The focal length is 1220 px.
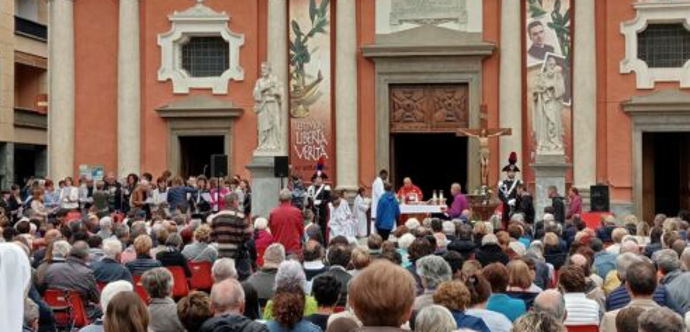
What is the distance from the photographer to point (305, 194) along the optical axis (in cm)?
2710

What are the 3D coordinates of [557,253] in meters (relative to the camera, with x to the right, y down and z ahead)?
(2.64, 1.09, 15.06)

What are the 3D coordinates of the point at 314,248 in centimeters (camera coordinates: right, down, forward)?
(-34, 91, 1342)

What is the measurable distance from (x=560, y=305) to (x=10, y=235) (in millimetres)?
11236

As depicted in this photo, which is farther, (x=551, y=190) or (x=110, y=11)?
(x=110, y=11)

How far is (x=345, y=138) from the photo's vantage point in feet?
105

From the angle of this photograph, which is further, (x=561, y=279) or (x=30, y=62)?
(x=30, y=62)

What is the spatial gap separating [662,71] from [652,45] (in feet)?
2.81

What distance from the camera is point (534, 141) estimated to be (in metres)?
30.3

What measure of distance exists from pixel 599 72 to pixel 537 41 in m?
1.89

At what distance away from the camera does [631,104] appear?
31.2 m

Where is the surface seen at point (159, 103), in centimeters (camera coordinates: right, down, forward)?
(-505, -170, 3333)

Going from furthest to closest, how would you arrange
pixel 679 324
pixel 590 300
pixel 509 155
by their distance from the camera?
pixel 509 155 → pixel 590 300 → pixel 679 324

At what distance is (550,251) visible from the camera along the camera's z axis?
15.1 m

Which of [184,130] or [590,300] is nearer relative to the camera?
[590,300]

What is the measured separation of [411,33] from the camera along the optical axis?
32058mm

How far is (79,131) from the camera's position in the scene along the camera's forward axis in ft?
110

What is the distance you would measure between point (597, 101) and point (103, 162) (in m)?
13.5

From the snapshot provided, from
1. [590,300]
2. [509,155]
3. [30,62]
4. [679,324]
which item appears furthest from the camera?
[30,62]

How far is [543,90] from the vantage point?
28305 mm

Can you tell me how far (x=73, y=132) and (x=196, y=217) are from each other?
8468 millimetres

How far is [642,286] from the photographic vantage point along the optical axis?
28.3 feet

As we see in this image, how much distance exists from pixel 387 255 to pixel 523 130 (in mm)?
19900
